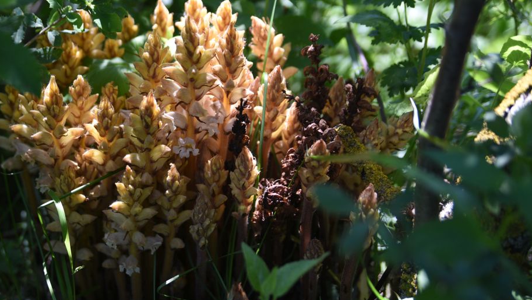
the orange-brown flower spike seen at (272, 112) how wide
Approximately 3.1 cm.
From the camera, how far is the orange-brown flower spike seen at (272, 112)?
Approximately 96.7 cm.
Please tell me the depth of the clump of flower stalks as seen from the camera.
Approximately 97.9 cm.
